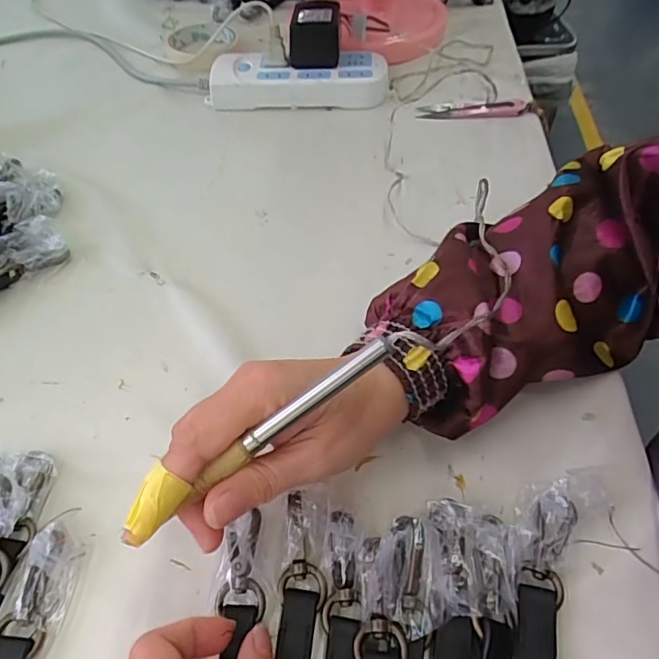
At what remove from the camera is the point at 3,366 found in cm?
32.1

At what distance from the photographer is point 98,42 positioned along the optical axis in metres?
0.63

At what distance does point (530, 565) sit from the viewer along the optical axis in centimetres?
24.5

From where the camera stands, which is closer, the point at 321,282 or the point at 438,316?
the point at 438,316

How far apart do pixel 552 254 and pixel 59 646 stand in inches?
12.26

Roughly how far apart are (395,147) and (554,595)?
1.223 ft

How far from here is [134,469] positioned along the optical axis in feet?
0.92

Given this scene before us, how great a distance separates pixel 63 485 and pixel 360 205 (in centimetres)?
30.7

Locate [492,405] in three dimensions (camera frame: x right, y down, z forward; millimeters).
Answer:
(86, 40, 271)

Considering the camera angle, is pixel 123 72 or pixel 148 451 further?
pixel 123 72

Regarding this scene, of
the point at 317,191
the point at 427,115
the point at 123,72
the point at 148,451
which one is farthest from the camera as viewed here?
the point at 123,72

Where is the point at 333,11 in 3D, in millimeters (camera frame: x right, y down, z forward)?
(4, -326, 519)

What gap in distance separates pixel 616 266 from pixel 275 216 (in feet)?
0.83

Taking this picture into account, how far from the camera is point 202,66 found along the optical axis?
577 mm

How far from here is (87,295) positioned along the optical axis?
0.36 metres

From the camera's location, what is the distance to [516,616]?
0.765ft

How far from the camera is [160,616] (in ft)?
0.78

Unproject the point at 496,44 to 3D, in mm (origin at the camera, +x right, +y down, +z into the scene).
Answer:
(188, -324, 586)

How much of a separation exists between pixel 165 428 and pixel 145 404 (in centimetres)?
2.5

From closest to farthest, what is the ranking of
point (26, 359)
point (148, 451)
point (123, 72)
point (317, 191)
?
point (148, 451) → point (26, 359) → point (317, 191) → point (123, 72)

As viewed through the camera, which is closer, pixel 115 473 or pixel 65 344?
pixel 115 473

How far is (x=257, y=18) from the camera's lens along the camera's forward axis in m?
0.65

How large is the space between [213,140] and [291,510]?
1.281 ft
